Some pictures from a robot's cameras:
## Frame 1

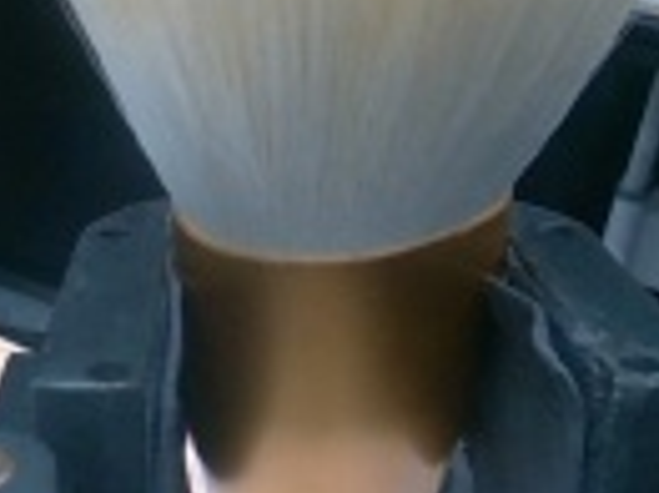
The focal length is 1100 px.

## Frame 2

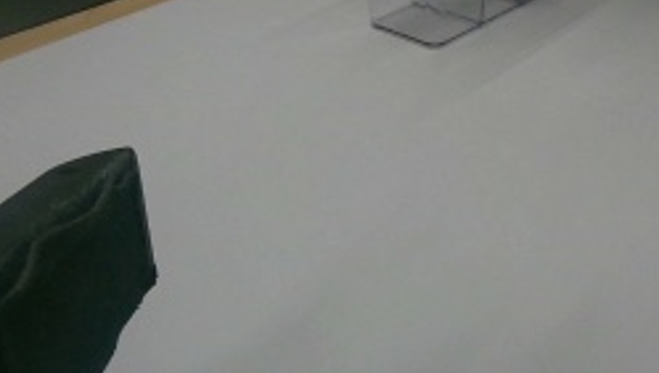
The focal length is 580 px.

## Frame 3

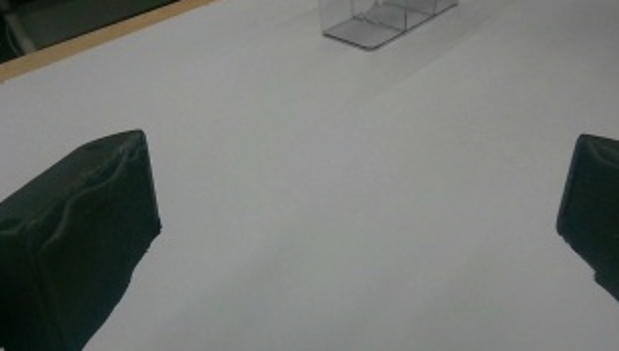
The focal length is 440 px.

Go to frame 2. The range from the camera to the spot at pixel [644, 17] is 34.9 centimetres.
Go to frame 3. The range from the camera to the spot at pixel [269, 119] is 28.4 centimetres.
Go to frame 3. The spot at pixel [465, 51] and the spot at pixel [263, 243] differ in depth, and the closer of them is the spot at pixel [263, 243].
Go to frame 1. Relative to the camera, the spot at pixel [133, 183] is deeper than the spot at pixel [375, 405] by 148.7 centimetres.
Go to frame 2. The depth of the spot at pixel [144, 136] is 30.0 centimetres.
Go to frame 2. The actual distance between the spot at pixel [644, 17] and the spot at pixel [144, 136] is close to 30.8 centimetres.
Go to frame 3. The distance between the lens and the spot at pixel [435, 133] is 25.4 centimetres.
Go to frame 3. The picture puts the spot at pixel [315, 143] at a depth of 25.8 centimetres.
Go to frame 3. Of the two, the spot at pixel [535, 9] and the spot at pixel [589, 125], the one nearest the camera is the spot at pixel [589, 125].
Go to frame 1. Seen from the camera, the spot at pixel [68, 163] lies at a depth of 157.1 centimetres.
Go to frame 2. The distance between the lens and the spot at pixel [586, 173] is 23.6 centimetres.
